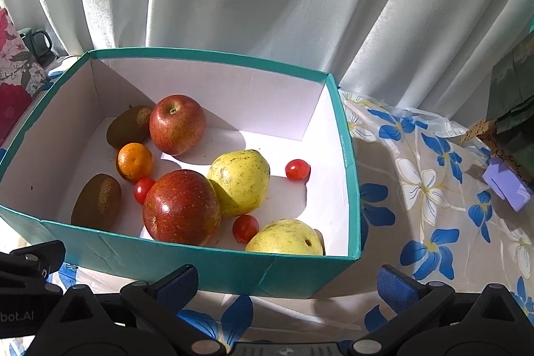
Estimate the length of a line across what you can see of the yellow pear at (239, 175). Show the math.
True size ≈ 5.6 cm
Opposite edges: (230, 152), (253, 210)
Apparent size = √((253 − 230)² + (210 − 152)²) = 62 px
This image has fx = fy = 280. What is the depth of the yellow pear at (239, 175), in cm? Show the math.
Depth = focal length × true size ÷ apparent size = 280 × 5.6 ÷ 62 = 25.3 cm
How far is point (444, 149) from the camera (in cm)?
43.9
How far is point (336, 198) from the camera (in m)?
0.219
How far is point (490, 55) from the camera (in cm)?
31.6
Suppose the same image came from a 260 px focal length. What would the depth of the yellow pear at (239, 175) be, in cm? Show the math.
Depth = focal length × true size ÷ apparent size = 260 × 5.6 ÷ 62 = 23.5 cm
